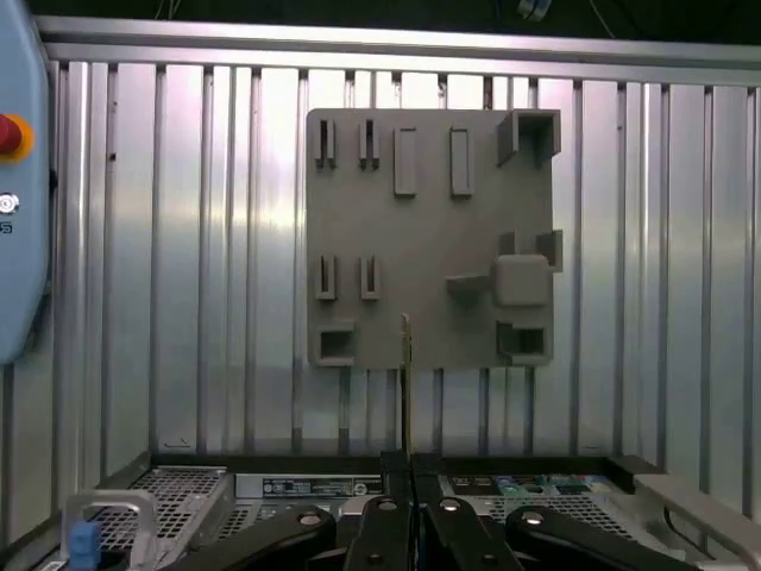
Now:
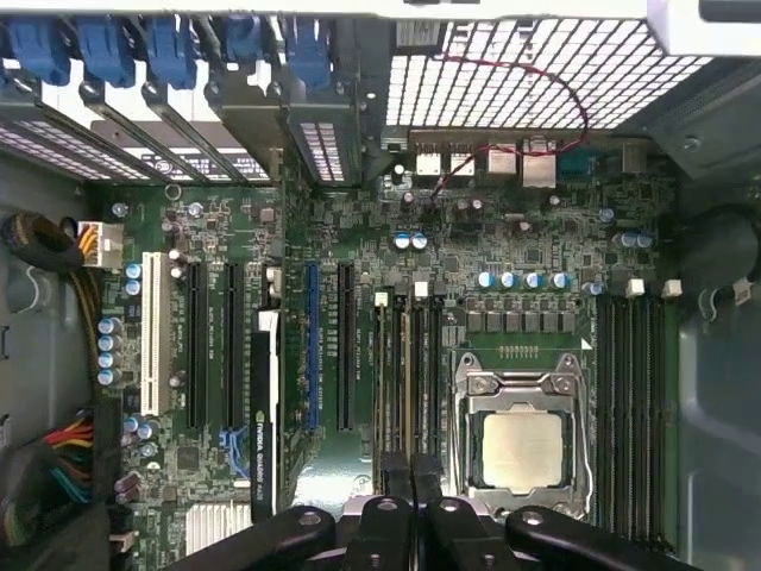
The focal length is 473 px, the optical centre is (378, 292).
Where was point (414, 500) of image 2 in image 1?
on the gripper
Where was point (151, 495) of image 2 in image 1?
out of view
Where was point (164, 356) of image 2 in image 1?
out of view
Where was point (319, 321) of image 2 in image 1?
out of view
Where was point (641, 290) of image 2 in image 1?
out of view
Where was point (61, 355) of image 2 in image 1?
out of view
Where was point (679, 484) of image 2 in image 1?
out of view
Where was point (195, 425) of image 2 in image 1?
out of view
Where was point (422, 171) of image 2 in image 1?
hidden
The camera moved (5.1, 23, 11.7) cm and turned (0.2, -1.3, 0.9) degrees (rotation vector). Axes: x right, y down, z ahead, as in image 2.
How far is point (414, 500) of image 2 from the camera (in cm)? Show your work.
Same point in image 1: it moves with the camera, so can't triangulate
Depth ≈ 12.2 cm
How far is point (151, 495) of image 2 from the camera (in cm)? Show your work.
Same point in image 1: out of view, so can't triangulate
Depth ≈ 25.7 cm
